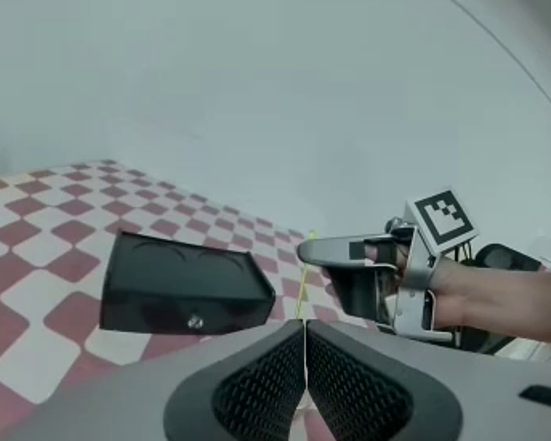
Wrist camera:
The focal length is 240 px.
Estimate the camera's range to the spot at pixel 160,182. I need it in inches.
~36.6 in
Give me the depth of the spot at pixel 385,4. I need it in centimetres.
~74.2 cm
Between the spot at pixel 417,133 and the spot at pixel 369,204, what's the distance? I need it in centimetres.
~39.1 cm
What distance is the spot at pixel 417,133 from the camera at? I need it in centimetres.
~91.9 cm
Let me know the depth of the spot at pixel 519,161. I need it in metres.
~0.967 m
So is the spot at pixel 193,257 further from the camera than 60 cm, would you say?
no
